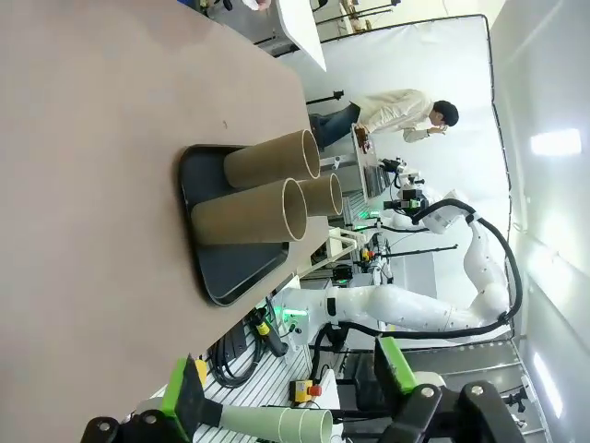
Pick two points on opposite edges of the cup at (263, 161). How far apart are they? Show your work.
Physical span ~ 16.4 cm
Endpoints: (224, 168), (318, 152)
Span in the image = sqrt((318 - 224)**2 + (168 - 152)**2) = 95 px
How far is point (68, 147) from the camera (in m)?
0.282
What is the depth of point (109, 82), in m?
0.334
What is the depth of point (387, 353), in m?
0.115
